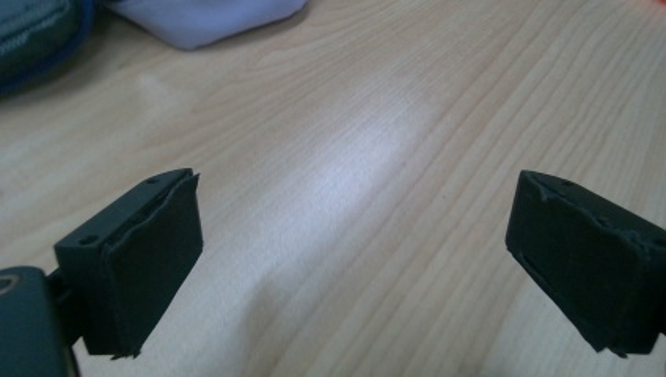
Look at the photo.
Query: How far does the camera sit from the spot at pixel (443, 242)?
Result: 156 mm
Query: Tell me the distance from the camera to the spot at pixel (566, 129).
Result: 188 mm
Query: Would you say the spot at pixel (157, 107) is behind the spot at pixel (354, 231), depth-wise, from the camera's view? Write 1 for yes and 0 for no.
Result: 1
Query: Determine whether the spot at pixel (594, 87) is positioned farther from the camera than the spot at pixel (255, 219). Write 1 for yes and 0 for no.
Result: 1
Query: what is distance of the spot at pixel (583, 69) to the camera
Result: 209 mm
